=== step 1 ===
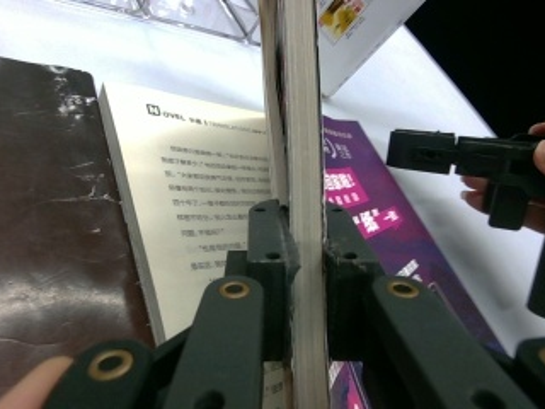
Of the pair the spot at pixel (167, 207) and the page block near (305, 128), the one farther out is the spot at pixel (167, 207).
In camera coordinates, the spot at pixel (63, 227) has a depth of 0.12 meters.
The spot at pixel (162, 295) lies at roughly 0.12 meters from the camera.
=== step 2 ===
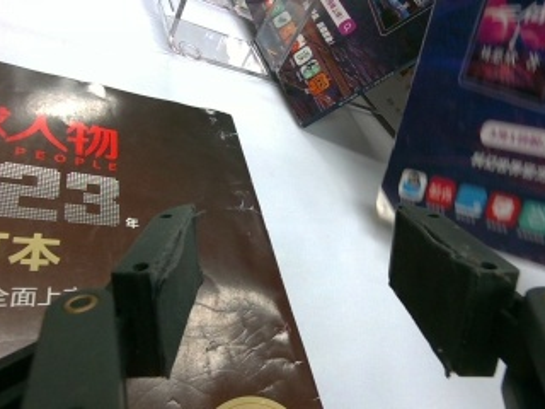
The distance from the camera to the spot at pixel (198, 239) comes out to 0.14 meters.
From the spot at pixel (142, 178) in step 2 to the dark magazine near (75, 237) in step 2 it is 0.04 meters.
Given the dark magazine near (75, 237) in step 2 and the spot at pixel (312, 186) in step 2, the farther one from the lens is the spot at pixel (312, 186) in step 2.
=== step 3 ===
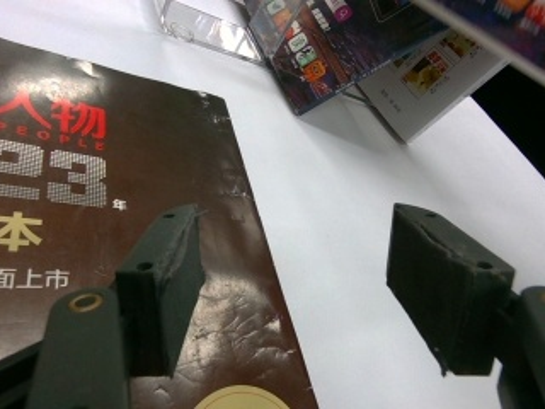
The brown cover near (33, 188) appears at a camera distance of 0.11 meters.
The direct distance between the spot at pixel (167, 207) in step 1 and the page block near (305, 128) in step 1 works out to 0.08 meters.
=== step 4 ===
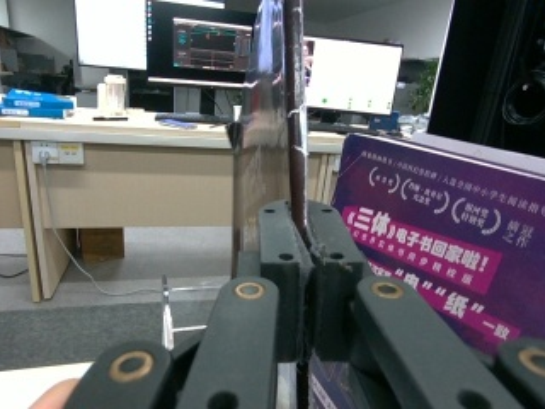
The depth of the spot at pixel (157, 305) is 1.54 meters.
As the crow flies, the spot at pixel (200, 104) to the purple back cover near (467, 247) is 1.84 meters.
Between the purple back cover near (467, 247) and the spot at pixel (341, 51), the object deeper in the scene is the spot at pixel (341, 51).
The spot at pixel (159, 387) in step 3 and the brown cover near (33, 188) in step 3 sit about 0.07 meters from each other.
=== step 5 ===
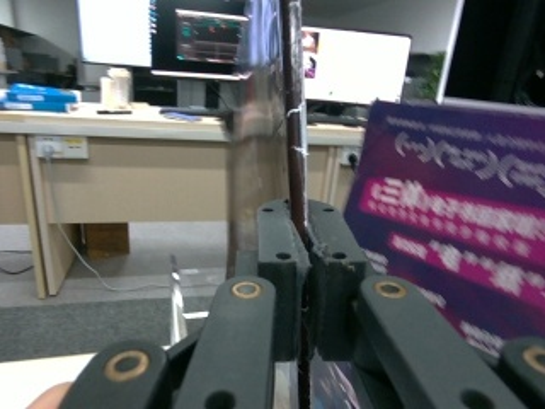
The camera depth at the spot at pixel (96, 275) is 1.66 meters.
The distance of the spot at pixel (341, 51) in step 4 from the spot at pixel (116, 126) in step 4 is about 1.12 meters.
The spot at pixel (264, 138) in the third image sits 0.21 meters from the camera.
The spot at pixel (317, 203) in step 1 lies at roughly 0.09 meters from the camera.
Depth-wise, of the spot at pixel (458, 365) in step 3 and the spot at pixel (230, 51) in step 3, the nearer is the spot at pixel (458, 365) in step 3.
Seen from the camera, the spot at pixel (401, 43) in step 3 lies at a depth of 0.22 meters.
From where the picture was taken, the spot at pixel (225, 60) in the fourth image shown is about 1.77 meters away.
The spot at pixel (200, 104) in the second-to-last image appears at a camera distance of 1.90 meters.
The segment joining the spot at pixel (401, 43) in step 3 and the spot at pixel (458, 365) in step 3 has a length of 0.20 meters.
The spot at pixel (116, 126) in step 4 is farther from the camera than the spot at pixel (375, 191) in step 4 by 1.10 meters.
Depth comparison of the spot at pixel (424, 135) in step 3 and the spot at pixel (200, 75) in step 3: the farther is the spot at pixel (424, 135) in step 3.
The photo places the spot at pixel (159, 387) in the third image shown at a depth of 0.10 meters.
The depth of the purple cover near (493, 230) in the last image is 0.18 meters.
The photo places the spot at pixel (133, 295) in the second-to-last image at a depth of 1.59 meters.
